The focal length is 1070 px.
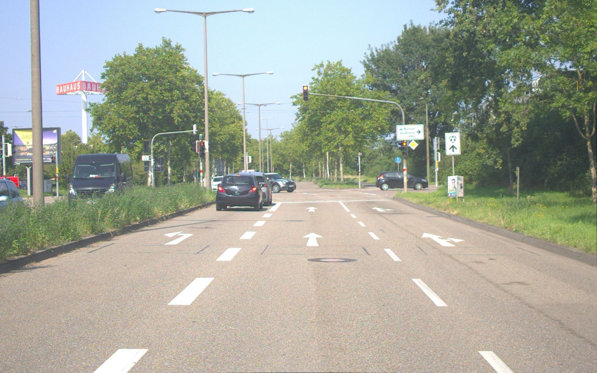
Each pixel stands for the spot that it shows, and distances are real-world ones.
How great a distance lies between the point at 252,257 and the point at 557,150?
3557 centimetres

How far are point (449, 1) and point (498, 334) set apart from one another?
33.2 meters

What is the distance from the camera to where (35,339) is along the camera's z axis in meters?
9.47

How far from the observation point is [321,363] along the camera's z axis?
8554 millimetres

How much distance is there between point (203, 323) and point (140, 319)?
2.46 ft

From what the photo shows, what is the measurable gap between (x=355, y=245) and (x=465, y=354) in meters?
13.0

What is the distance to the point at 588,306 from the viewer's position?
12.2 metres

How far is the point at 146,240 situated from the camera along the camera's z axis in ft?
75.2

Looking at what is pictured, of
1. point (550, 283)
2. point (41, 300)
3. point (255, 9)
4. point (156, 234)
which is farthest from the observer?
point (255, 9)

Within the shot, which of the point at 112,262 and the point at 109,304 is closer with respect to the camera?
the point at 109,304

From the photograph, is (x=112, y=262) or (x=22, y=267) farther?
(x=112, y=262)

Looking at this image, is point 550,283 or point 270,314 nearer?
point 270,314

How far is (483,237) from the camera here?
24.8 meters

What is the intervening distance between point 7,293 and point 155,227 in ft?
50.0

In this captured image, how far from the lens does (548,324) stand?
35.4 feet

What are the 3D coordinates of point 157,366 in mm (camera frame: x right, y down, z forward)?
(-1074, 1413, 8245)

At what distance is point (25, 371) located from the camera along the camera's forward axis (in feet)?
26.0

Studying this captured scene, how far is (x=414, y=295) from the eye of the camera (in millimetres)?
13355

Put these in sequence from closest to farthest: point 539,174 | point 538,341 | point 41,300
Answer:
point 538,341 → point 41,300 → point 539,174

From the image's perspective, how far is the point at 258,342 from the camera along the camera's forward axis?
31.1 ft

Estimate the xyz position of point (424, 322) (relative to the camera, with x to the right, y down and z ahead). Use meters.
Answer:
(1.31, 1.41, 10.86)

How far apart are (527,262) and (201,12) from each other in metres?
41.4

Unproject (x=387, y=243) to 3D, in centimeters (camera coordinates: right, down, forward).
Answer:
(193, 128, 2265)
